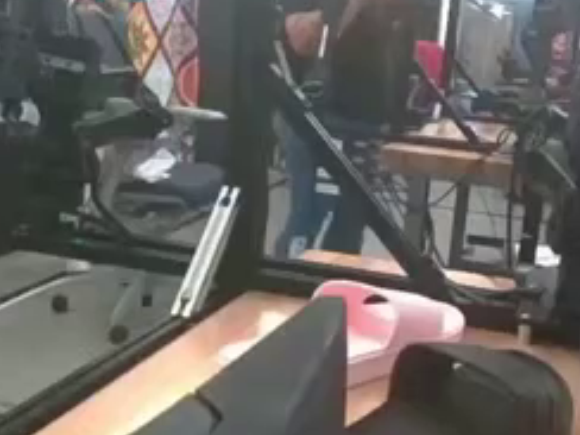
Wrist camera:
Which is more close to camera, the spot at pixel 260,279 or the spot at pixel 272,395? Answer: The spot at pixel 272,395
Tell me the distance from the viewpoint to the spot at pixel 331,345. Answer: 92 millimeters
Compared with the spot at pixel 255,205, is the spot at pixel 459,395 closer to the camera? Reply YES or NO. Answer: YES
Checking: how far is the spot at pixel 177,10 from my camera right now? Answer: 4178 millimeters
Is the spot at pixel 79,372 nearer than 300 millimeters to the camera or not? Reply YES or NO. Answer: NO
